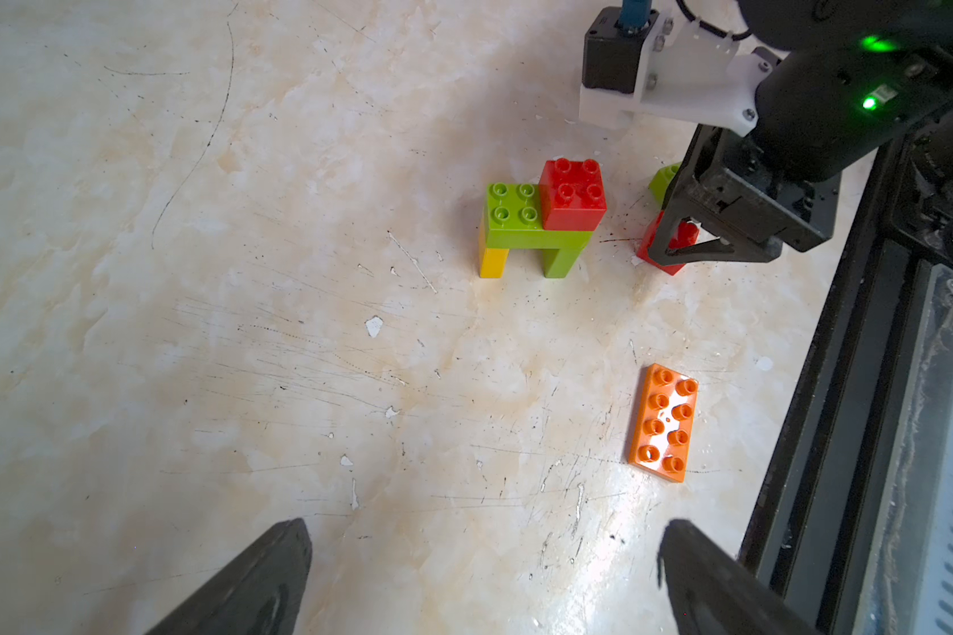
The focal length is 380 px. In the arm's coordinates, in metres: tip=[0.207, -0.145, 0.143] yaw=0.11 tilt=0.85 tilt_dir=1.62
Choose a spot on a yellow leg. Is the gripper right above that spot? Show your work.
Yellow leg: at (494, 257)
Where the gripper would land: (462, 514)
Error right in the image ≈ 0.018 m
Error up in the image ≈ 0.145 m
Image right, in the arm's axes = (cos(yaw), sin(yaw)) = (cos(0.11), sin(0.11)) = (0.994, 0.110)
Image up, in the arm's axes = (-sin(yaw), cos(yaw)) = (-0.110, 0.994)
Move = error right × image right + error up × image up = 0.018 × (0.994, 0.110) + 0.145 × (-0.110, 0.994) = (0.002, 0.146) m
Target = tip + move = (0.207, -0.145) + (0.002, 0.146) = (0.209, 0.001) m
Length of the move = √(0.002² + 0.146²) = 0.146 m
Lined up (within 0.02 m)? 0.146 ≥ 0.02, so no
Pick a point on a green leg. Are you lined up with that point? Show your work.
Green leg: at (559, 259)
Where the gripper would land: (462, 514)
Error right in the image ≈ 0.062 m
Error up in the image ≈ 0.146 m
Image right, in the arm's axes = (cos(yaw), sin(yaw)) = (cos(0.11), sin(0.11)) = (0.994, 0.110)
Image up, in the arm's axes = (-sin(yaw), cos(yaw)) = (-0.110, 0.994)
Move = error right × image right + error up × image up = 0.062 × (0.994, 0.110) + 0.146 × (-0.110, 0.994) = (0.046, 0.152) m
Target = tip + move = (0.207, -0.145) + (0.046, 0.152) = (0.253, 0.007) m
Length of the move = √(0.046² + 0.152²) = 0.159 m
Lined up (within 0.02 m)? 0.159 ≥ 0.02, so no
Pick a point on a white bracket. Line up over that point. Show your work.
White bracket: at (699, 81)
Where the gripper would land: (462, 514)
Error right in the image ≈ 0.115 m
Error up in the image ≈ 0.191 m
Image right, in the arm's axes = (cos(yaw), sin(yaw)) = (cos(0.11), sin(0.11)) = (0.994, 0.110)
Image up, in the arm's axes = (-sin(yaw), cos(yaw)) = (-0.110, 0.994)
Move = error right × image right + error up × image up = 0.115 × (0.994, 0.110) + 0.191 × (-0.110, 0.994) = (0.093, 0.203) m
Target = tip + move = (0.207, -0.145) + (0.093, 0.203) = (0.300, 0.058) m
Length of the move = √(0.093² + 0.203²) = 0.223 m
Lined up before the move (within 0.02 m)? 0.223 ≥ 0.02, so no
